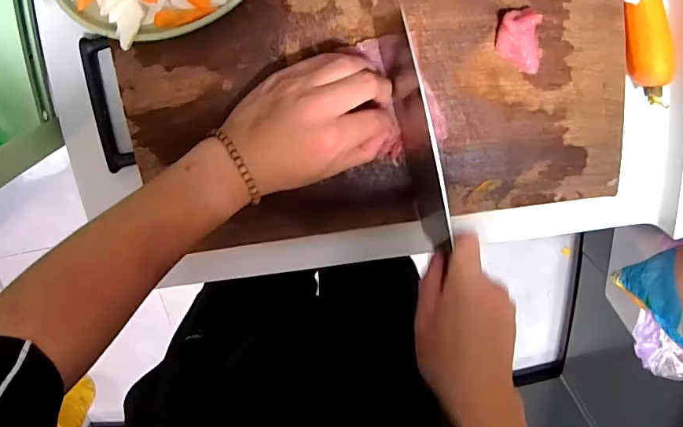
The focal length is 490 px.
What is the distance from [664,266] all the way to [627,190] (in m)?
0.106

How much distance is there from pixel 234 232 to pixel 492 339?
23.5 cm

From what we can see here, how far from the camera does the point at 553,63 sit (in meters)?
0.380

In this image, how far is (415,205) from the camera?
1.392 ft

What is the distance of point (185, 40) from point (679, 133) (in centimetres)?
47.7

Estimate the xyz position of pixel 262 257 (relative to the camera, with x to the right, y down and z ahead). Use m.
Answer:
(-0.083, 0.046, 0.504)

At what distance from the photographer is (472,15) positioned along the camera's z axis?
362 mm

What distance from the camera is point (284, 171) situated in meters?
0.344

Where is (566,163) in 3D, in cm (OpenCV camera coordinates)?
(21.0, -5.0, 41.9)

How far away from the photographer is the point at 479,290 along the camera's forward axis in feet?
1.101

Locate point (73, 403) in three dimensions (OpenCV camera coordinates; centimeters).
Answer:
(-88.6, 61.6, 134.1)

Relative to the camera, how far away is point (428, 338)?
0.336m

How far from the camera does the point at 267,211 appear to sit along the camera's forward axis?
413 millimetres

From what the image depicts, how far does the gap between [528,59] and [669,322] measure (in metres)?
0.331

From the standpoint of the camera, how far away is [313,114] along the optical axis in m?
0.325

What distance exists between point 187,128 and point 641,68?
1.336 ft

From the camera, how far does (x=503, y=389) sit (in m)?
0.322
